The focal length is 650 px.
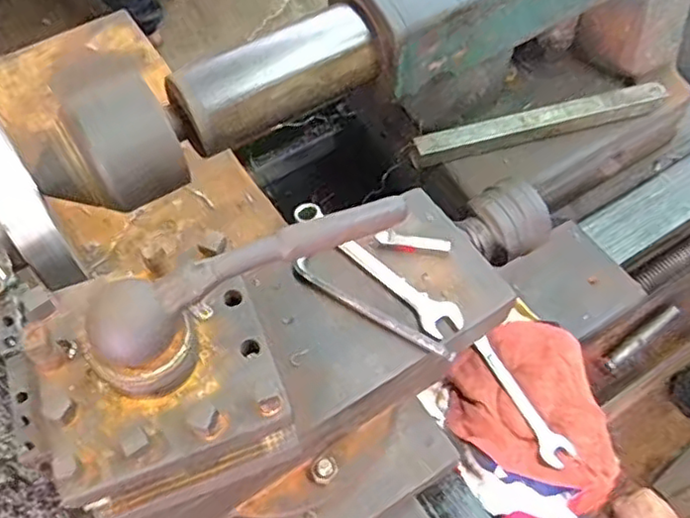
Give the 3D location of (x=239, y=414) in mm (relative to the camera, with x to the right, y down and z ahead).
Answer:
(-62, 92, 378)

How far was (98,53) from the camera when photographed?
0.786 meters

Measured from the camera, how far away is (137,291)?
0.358 m

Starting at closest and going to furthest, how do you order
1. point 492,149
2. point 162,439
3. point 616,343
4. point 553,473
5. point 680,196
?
1. point 162,439
2. point 553,473
3. point 492,149
4. point 680,196
5. point 616,343

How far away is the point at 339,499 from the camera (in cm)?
51.0

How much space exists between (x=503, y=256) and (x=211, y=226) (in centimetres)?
28.8

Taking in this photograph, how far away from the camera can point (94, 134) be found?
0.489m

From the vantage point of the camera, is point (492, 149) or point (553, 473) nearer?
point (553, 473)

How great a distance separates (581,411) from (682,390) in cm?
107.9

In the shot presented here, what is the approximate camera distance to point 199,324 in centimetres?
40.9

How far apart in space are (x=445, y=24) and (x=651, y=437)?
1232mm

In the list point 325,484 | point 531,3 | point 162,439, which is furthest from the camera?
point 531,3

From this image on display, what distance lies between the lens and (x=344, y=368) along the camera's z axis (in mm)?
487

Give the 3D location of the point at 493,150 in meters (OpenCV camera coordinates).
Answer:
(0.162, -0.117, 0.718)

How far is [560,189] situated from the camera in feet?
2.499

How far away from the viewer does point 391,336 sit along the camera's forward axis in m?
0.497

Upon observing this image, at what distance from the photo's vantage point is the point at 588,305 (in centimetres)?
67.4

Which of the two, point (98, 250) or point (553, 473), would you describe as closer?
point (553, 473)

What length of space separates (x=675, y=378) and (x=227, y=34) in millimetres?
1723

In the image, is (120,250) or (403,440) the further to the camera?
(120,250)

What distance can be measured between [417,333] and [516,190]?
15.6cm

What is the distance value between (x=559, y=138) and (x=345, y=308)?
1.209 feet

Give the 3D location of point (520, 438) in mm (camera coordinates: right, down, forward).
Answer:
(158, 162, 580)
